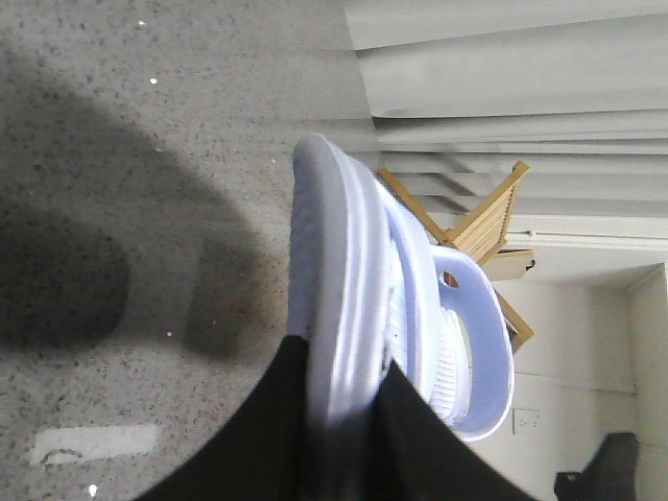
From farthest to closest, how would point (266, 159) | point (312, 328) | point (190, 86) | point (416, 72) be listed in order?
point (416, 72) > point (266, 159) > point (190, 86) > point (312, 328)

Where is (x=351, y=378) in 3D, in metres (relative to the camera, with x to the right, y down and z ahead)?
(0.003, 0.027, 0.094)

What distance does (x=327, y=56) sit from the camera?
59.8 centimetres

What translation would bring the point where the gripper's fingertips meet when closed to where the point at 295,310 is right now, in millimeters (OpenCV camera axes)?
(-9, -13, 9)

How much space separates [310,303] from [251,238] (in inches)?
11.80

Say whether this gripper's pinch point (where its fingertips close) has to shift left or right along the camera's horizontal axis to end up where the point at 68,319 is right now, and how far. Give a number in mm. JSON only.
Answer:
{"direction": "left", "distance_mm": 110}

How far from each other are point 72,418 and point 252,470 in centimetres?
19.0

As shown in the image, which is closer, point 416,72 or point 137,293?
point 137,293

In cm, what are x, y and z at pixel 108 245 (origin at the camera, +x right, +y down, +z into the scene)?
(-10.4, 0.7, 23.8)

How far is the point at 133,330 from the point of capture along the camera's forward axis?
25.9 cm

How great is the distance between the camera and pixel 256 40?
394mm

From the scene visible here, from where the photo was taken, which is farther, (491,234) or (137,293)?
(491,234)

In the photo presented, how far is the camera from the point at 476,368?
243mm

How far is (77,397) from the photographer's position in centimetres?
22.3

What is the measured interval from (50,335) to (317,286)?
0.152 metres

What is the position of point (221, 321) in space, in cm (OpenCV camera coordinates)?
(-7.8, 6.4, 35.8)

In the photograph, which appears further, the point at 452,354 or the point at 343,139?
the point at 343,139

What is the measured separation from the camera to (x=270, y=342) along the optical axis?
0.455 m

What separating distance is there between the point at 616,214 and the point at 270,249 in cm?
104.0

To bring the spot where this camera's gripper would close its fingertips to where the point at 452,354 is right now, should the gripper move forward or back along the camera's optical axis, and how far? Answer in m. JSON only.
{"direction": "forward", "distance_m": 0.125}

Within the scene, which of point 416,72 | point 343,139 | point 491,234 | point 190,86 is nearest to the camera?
point 190,86

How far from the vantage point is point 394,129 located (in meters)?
1.013

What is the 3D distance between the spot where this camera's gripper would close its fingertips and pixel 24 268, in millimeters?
139

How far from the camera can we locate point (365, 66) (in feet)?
2.660

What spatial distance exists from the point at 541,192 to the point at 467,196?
165mm

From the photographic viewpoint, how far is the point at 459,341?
0.248m

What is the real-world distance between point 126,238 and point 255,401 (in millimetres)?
188
